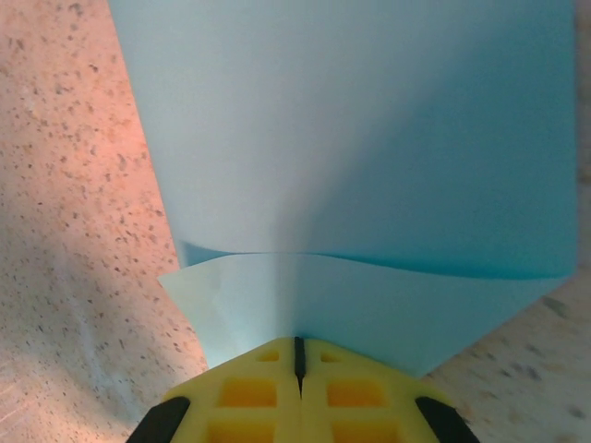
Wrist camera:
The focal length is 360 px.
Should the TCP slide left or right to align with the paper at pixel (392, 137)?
Right.
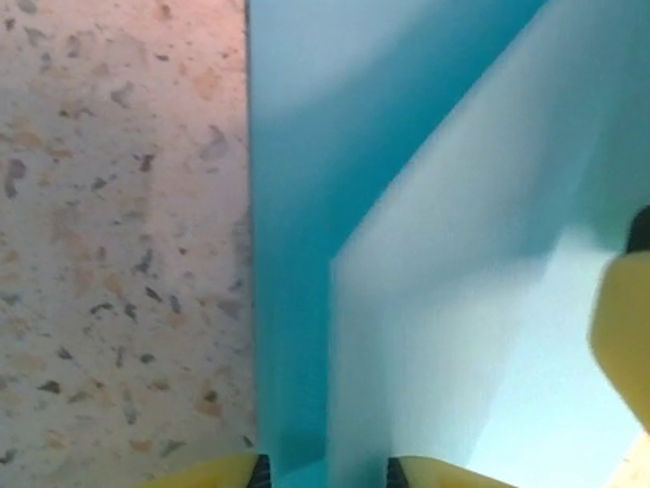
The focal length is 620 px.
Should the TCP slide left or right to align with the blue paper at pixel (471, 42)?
Right.
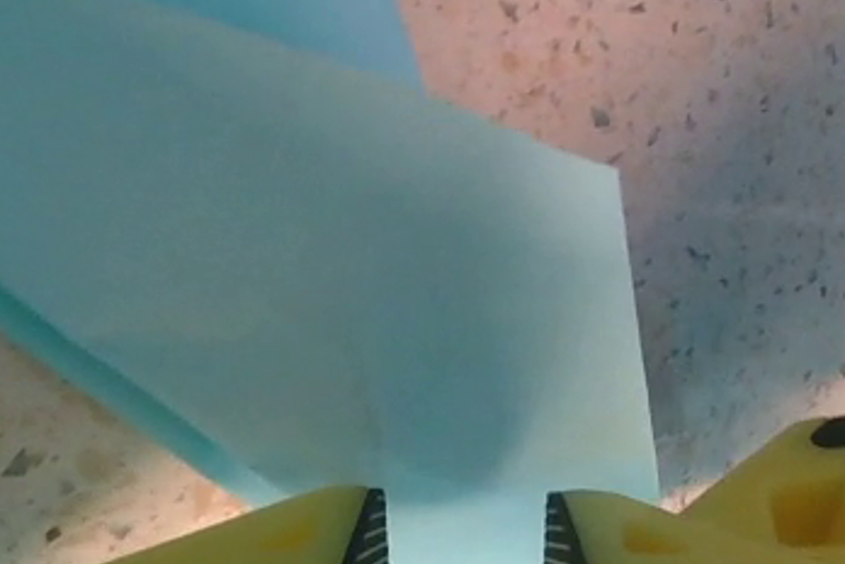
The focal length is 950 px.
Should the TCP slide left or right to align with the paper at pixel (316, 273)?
Left.
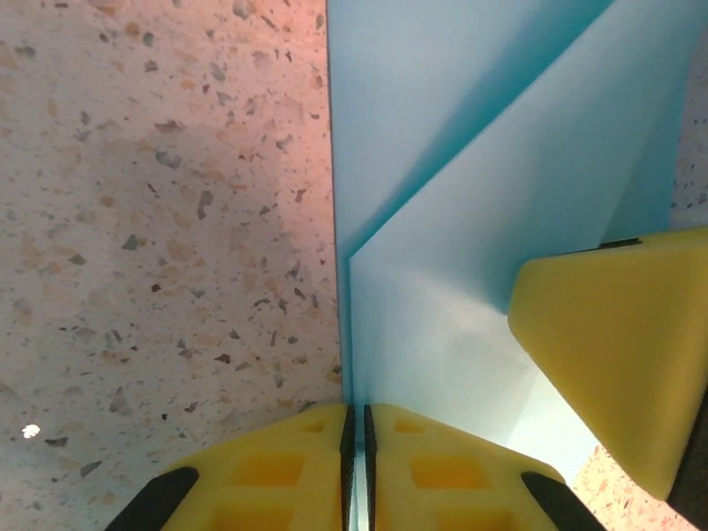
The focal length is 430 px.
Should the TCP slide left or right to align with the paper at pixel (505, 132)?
Right.
